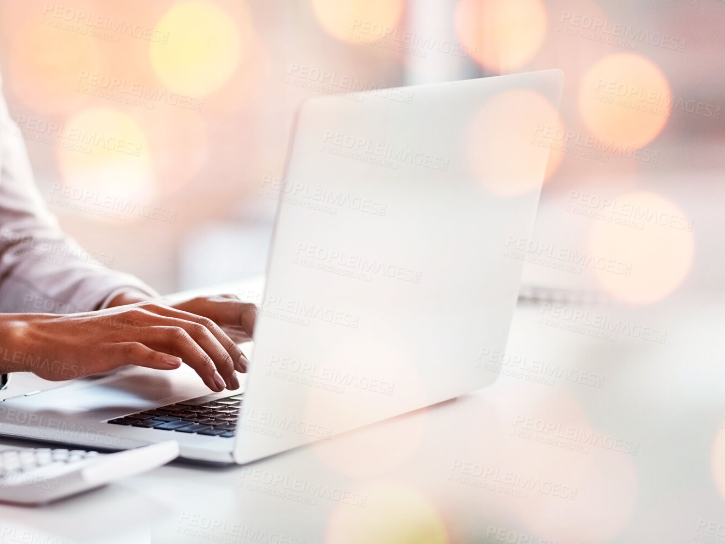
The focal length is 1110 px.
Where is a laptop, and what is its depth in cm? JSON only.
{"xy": [347, 279], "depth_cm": 66.8}
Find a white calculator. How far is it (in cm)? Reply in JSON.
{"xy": [40, 473], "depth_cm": 61.6}
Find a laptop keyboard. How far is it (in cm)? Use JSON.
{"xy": [189, 417], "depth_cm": 73.3}
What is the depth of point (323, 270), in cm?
64.8
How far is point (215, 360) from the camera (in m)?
0.78
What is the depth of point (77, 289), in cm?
109.3
